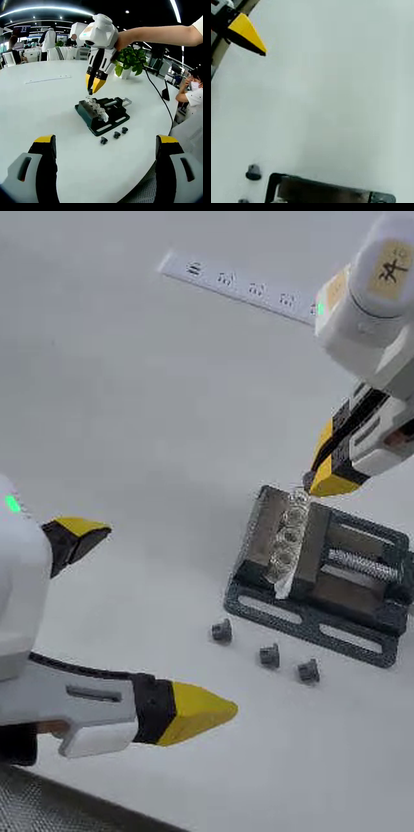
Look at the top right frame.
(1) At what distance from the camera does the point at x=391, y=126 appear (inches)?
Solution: Approx. 7.8in.
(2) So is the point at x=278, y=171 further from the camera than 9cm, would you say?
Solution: Yes.
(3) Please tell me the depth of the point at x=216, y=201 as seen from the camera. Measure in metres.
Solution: Approx. 0.209m.
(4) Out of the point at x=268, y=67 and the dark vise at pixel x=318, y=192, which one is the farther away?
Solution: The point at x=268, y=67.
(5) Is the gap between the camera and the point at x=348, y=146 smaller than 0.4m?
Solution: Yes.
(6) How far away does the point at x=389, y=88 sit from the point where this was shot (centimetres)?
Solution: Approx. 21.9cm.
